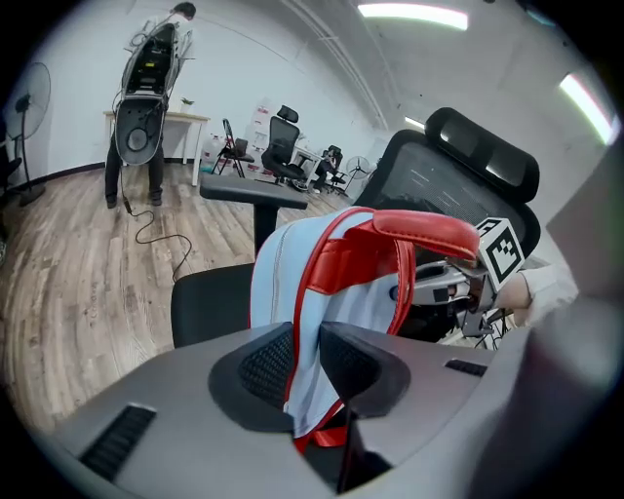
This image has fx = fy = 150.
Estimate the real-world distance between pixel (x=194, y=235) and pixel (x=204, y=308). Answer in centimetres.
96.2
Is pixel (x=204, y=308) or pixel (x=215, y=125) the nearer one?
pixel (x=204, y=308)
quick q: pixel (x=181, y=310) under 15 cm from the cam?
no
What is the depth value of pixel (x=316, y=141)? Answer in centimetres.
323.5
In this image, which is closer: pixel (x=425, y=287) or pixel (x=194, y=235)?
pixel (x=425, y=287)
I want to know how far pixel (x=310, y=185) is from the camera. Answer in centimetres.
366.9
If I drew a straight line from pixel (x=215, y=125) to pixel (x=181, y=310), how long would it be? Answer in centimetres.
280.8
